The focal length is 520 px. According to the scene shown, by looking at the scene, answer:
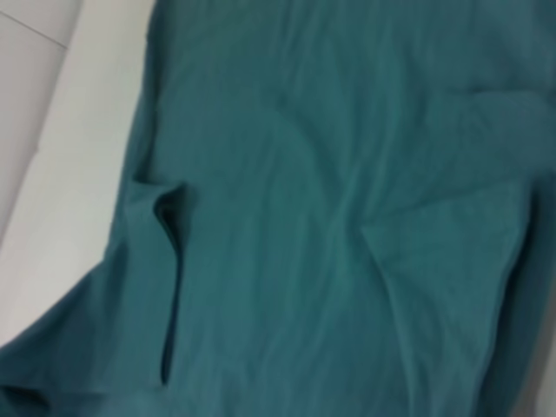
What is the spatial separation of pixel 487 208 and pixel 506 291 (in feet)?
0.125

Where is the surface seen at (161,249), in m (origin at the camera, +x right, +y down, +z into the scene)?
(-0.103, 0.033, 0.446)

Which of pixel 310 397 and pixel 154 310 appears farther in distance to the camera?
pixel 154 310

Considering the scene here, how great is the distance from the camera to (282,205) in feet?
1.145

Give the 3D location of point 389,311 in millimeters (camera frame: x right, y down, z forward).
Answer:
(53, 50, 264)

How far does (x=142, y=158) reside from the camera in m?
0.537

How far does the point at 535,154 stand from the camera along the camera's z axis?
237 millimetres

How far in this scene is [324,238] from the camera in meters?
0.311

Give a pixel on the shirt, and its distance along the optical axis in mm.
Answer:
(330, 217), 313 mm

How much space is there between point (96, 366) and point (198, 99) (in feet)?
0.834

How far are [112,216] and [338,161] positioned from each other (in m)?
0.309

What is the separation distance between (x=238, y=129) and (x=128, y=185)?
0.566 ft

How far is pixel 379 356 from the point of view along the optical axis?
0.860 ft

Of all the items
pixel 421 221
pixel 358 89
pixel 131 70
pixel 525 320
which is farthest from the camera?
pixel 131 70

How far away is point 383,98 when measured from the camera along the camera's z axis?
1.034ft

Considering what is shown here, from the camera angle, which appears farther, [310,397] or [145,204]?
[145,204]

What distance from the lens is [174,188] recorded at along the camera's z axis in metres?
0.461

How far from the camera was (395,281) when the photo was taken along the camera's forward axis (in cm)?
26.4
